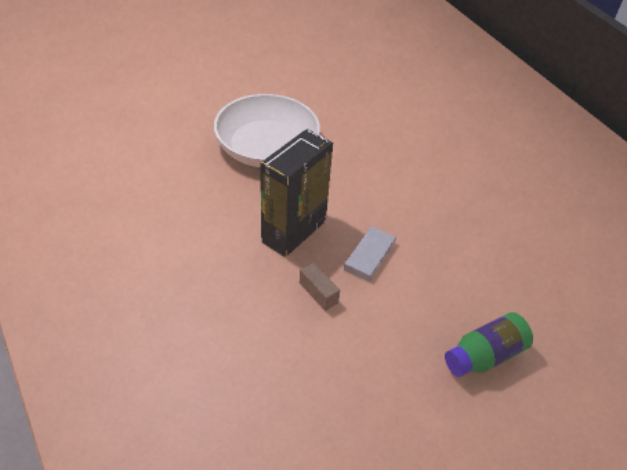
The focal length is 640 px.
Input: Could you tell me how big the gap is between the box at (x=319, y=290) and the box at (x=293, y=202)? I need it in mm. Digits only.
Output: 42
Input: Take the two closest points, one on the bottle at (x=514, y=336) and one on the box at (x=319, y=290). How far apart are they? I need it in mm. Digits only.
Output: 137
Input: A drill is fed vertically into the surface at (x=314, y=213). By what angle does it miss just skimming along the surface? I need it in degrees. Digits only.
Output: 0
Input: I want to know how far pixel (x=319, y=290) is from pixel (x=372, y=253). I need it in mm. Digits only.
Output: 96
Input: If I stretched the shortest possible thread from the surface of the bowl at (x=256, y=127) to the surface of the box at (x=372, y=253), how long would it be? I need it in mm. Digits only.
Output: 143
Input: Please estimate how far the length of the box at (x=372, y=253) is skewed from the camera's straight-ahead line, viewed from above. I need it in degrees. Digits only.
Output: 27
